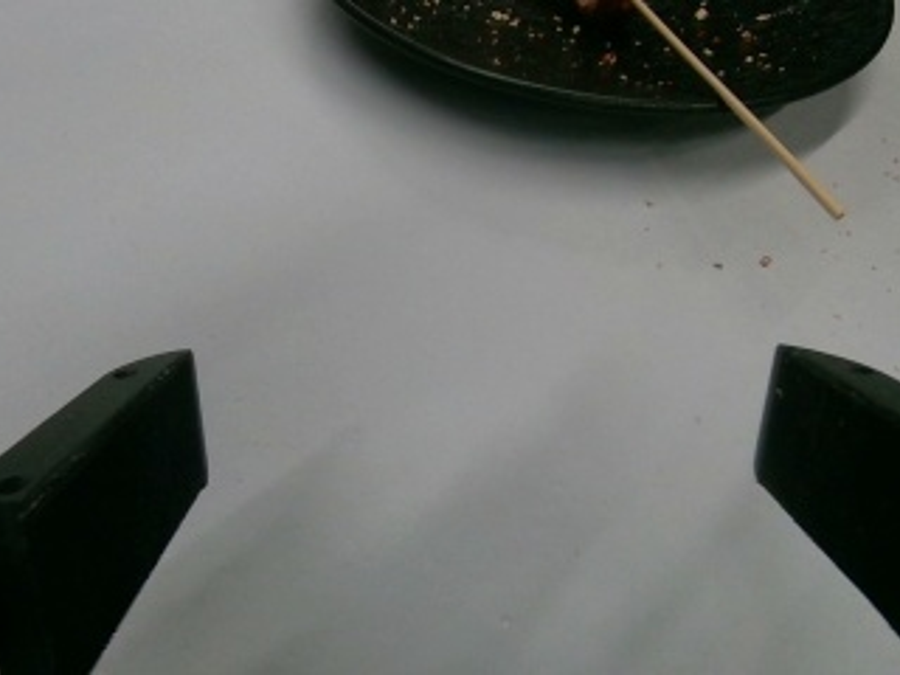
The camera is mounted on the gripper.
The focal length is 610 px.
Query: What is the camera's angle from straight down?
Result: 35°
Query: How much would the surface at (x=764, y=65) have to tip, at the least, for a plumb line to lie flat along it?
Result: 73°
